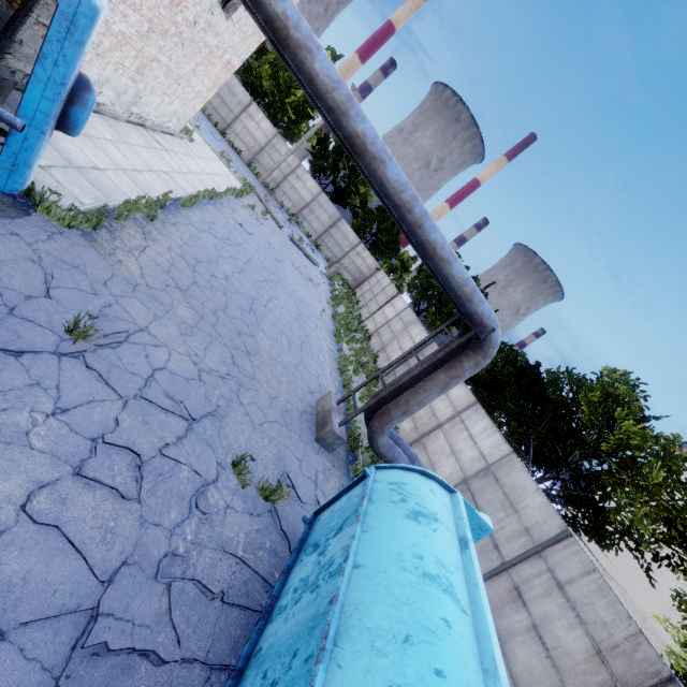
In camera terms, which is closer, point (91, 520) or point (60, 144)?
point (91, 520)

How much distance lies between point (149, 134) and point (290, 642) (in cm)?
1635

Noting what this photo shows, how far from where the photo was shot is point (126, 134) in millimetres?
11258

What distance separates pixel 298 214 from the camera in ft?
105

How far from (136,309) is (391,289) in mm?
23768

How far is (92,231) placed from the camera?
6.71 m

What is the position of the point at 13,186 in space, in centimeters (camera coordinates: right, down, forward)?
(-453, -216, 471)

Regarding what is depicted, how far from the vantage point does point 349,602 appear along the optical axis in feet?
9.79

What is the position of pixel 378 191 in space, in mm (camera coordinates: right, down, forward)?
(754, -3284, 7426)

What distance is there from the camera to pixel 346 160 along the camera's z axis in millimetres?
35500

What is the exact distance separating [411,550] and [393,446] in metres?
5.97

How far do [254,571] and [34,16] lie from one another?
11.1m

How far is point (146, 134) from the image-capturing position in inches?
509

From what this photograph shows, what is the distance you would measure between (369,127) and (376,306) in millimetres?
22142

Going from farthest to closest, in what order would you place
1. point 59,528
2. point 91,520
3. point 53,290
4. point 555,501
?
point 555,501 → point 53,290 → point 91,520 → point 59,528

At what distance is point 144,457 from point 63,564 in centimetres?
140

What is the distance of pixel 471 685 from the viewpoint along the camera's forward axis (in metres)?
2.57

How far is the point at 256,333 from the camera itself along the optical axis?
9945 mm

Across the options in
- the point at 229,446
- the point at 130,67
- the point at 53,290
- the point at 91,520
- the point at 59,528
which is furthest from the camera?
the point at 130,67

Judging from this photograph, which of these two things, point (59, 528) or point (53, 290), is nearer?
point (59, 528)

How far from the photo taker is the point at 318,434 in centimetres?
892

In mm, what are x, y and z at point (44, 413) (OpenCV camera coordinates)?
(-3423, 805, 3934)

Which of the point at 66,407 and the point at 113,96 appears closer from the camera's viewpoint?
the point at 66,407
